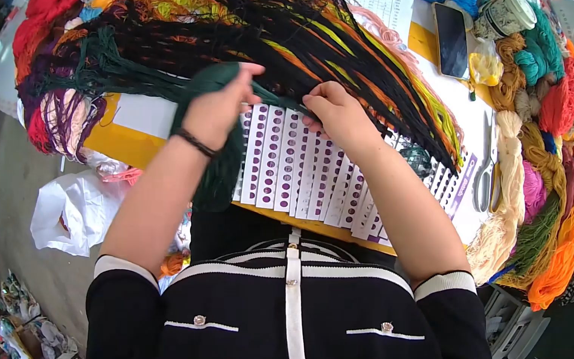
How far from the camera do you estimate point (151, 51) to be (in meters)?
0.348

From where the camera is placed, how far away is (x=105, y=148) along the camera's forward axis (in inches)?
14.51

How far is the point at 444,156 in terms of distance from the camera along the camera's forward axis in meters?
0.349

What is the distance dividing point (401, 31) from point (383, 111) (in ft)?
0.614

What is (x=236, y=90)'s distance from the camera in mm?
283

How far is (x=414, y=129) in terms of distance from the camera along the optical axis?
0.345 metres

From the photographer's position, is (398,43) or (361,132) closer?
(361,132)

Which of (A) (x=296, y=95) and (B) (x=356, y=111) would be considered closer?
(B) (x=356, y=111)

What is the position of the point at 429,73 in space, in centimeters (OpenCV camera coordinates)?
(27.2, -21.2, 35.8)

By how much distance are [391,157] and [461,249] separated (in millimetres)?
159

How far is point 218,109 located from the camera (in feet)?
0.892

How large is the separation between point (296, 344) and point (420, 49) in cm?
51.3

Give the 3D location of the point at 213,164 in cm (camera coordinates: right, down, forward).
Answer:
(-10.9, -2.3, 33.8)

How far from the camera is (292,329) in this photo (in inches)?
7.50

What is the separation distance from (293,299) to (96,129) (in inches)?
19.29

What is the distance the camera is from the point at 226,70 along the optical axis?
27.2 centimetres

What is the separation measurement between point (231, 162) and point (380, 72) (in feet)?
0.897

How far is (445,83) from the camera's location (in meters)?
0.359

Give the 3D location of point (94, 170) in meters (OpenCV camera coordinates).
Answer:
(-0.831, -0.059, 0.753)

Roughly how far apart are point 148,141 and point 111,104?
0.138m
